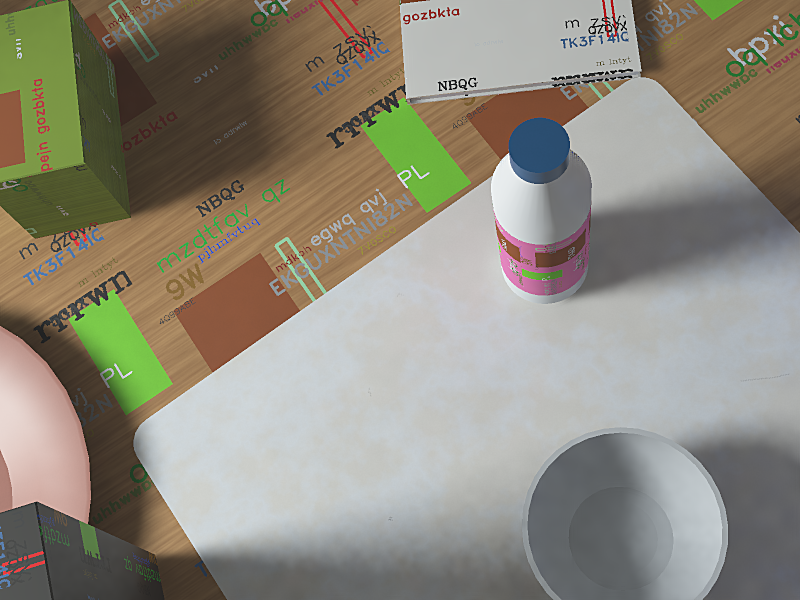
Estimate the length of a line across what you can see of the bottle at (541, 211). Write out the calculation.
Real size ≈ 5.0 cm
Endpoints: (494, 211), (590, 211)
Size in the image = 590 − 494 = 96 px
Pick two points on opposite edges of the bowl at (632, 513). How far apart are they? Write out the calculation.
Real size ≈ 10.5 cm
Endpoints: (523, 513), (725, 513)
Size in the image = 725 − 523 = 202 px
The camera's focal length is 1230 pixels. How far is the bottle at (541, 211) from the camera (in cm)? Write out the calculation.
Depth = focal length × real size ÷ size in the image = 1230 × 5.0 ÷ 96 = 64.1 cm
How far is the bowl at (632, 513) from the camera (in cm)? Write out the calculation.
Depth = focal length × real size ÷ size in the image = 1230 × 10.5 ÷ 202 = 63.9 cm
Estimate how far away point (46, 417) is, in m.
0.74
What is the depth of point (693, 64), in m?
0.79
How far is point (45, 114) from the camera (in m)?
0.74
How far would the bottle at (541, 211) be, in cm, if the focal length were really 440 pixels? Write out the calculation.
Depth = focal length × real size ÷ size in the image = 440 × 5.0 ÷ 96 = 22.9 cm
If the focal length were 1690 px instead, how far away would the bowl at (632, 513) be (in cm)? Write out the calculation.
Depth = focal length × real size ÷ size in the image = 1690 × 10.5 ÷ 202 = 87.8 cm
